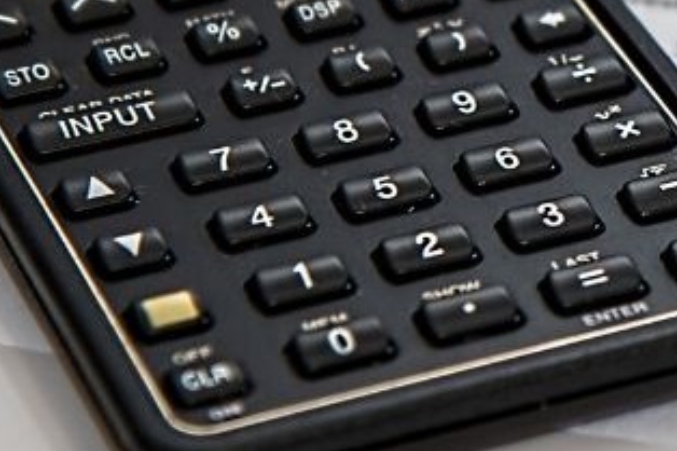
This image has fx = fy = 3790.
Question: From the camera, how far is the calculator keypad? Use a full sentence.
Answer: From the viewpoint of this photo, the calculator keypad is 42.9 cm away.

Question: From the camera, how far is the surface at (5, 152)? Use a full sentence.
Answer: From the viewpoint of this photo, the surface at (5, 152) is 42.5 cm away.

Question: From the camera, how far is the calculator? Use a full sentence.
Answer: From the viewpoint of this photo, the calculator is 43.8 cm away.

Question: From the camera, how far is the surface at (24, 5)? Use a full sentence.
Answer: From the viewpoint of this photo, the surface at (24, 5) is 44.6 cm away.

Question: From the camera, how far is the calculator button at pixel (111, 126)? Use a full sentence.
Answer: From the viewpoint of this photo, the calculator button at pixel (111, 126) is 42.9 cm away.

